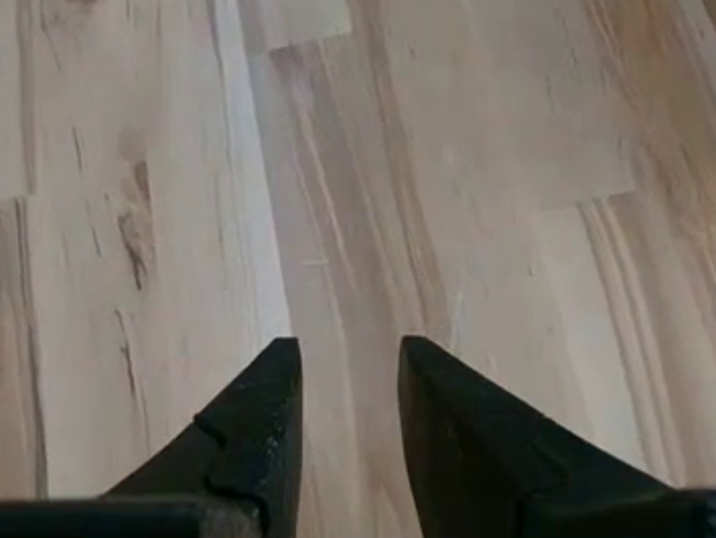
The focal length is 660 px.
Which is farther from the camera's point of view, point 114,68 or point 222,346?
point 114,68

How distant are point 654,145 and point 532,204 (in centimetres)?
4.9

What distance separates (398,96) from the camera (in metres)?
0.251

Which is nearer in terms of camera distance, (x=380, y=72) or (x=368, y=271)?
(x=368, y=271)

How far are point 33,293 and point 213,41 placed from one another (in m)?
0.121

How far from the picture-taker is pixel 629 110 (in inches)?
9.76

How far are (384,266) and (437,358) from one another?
13.3 cm

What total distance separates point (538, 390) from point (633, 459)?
34 millimetres

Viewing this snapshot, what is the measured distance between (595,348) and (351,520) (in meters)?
0.095

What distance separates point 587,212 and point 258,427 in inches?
7.47

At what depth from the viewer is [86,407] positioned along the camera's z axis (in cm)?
21.6

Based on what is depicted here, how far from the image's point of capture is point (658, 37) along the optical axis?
10.14 inches

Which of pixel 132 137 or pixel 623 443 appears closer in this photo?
pixel 623 443

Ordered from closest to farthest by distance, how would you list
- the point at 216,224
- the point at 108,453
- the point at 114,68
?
the point at 108,453, the point at 216,224, the point at 114,68

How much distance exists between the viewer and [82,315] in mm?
226

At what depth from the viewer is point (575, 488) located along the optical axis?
0.064 metres

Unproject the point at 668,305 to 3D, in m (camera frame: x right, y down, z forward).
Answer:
(0.100, 0.012, 0.225)

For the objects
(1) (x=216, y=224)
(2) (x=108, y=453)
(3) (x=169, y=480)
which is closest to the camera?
(3) (x=169, y=480)

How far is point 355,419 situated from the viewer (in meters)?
0.214

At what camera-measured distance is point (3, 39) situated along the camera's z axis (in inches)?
10.37

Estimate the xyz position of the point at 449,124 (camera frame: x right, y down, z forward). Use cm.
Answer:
(3.3, -5.3, 24.7)

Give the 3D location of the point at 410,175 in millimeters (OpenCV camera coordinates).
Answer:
(19, -34, 241)

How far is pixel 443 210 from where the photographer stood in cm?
23.7
